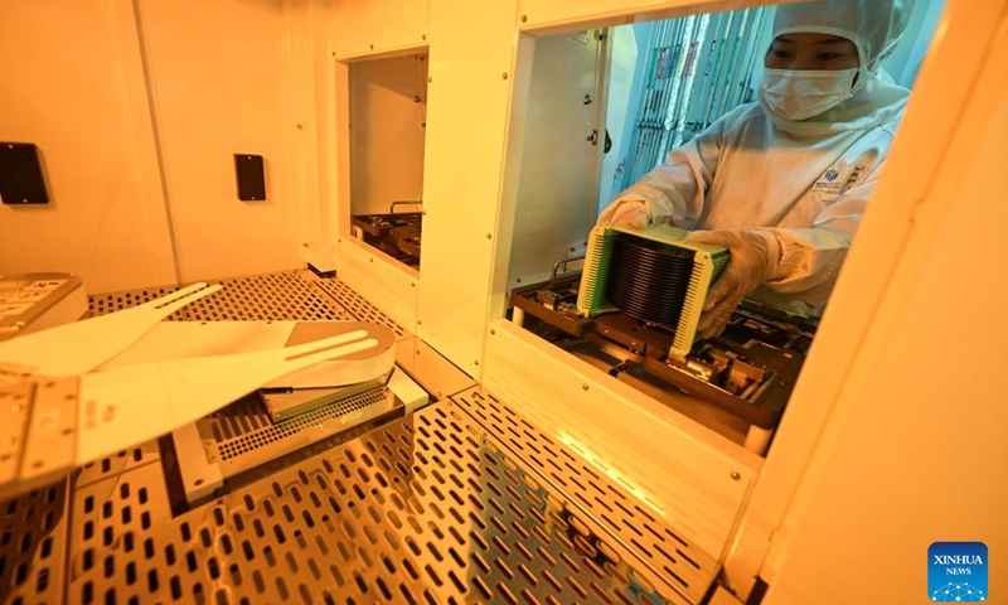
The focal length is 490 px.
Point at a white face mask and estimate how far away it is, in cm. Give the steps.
Pixel: (805, 91)
Edges: (762, 96), (853, 83)
Span in the image = sqrt((853 - 762)^2 + (96 - 83)^2) = 92 px
Real span: about 14.0 cm
Distance = focal length * real span / span in the image = 490 * 14.0 / 92 = 74.6 cm
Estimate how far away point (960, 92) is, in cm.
37.3
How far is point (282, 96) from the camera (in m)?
1.077
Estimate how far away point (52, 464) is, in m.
0.382
